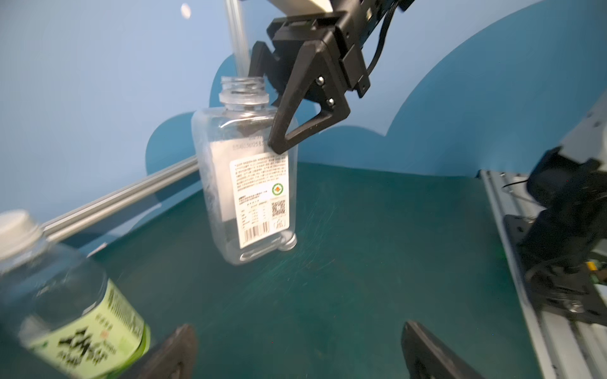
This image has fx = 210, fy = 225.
- Check the length of the bottle near (x=247, y=177).
Options: 35cm | 16cm
- 16cm
- Width across the bottle near (x=247, y=177), please.
Options: 9cm | 5cm
- 9cm
